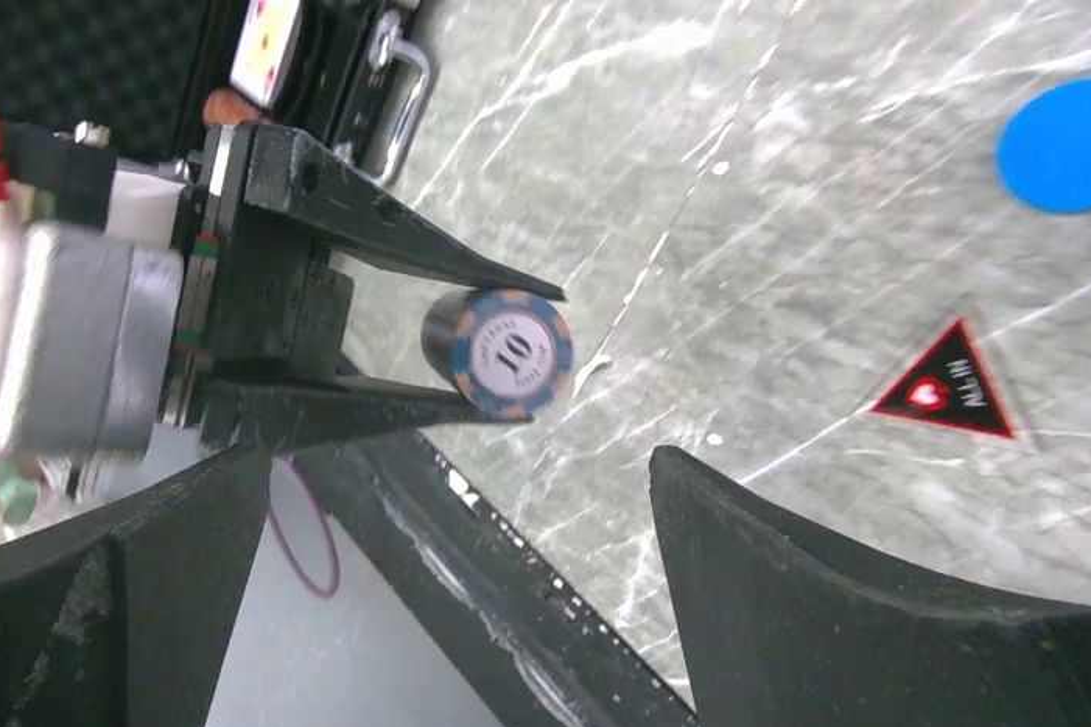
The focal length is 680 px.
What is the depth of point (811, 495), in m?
0.331
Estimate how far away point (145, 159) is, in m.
0.644
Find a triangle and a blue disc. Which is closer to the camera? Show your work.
Triangle: at (943, 396), depth ≈ 29.2 cm
Blue disc: at (1063, 148), depth ≈ 26.2 cm
Comparison: 26.2 < 29.2
Closer: blue disc
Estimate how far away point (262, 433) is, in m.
0.179
